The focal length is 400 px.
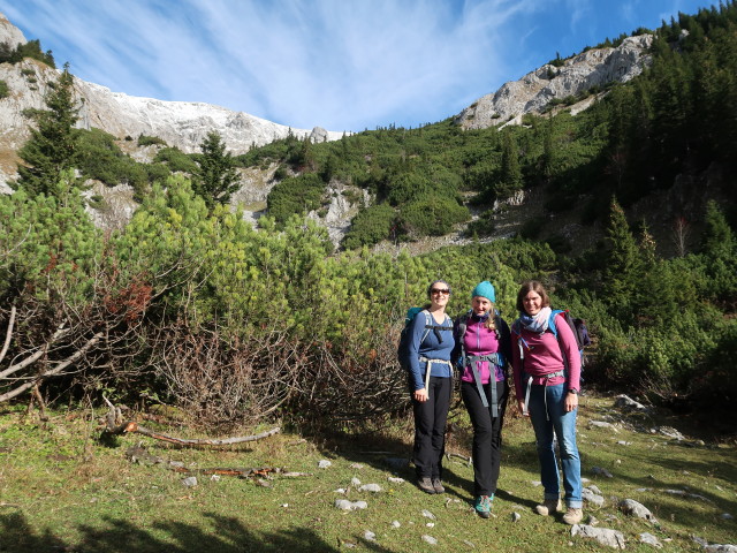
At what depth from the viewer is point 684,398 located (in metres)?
9.33

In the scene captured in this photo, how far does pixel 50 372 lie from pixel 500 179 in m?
51.6

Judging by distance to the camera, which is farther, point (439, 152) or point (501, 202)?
point (439, 152)

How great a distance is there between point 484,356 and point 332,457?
236 centimetres

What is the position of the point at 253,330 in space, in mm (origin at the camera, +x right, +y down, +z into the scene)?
(-1539, 719, 5328)

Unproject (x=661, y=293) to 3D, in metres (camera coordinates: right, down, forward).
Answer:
(11.36, 0.65, 15.38)

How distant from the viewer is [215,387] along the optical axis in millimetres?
4797

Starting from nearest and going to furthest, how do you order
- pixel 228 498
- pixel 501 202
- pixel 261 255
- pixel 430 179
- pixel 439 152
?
pixel 228 498 < pixel 261 255 < pixel 501 202 < pixel 430 179 < pixel 439 152

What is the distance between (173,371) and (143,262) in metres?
1.52

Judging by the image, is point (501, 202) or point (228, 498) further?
point (501, 202)

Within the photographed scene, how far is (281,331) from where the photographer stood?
17.5 ft

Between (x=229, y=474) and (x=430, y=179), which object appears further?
(x=430, y=179)

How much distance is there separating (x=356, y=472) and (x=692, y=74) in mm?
45246

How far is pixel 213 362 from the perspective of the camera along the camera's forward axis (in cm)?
497

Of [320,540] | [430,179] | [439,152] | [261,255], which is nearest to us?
[320,540]

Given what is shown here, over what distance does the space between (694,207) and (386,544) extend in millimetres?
34520

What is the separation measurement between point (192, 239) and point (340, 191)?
61.3m

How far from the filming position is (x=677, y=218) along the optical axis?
28.0 m

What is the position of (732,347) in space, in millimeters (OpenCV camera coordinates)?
(7558, 1469, 8227)

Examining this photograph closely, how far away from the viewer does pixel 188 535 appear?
261 cm

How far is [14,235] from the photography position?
4582 mm

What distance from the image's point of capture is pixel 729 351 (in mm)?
8273

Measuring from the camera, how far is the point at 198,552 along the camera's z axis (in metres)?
2.41
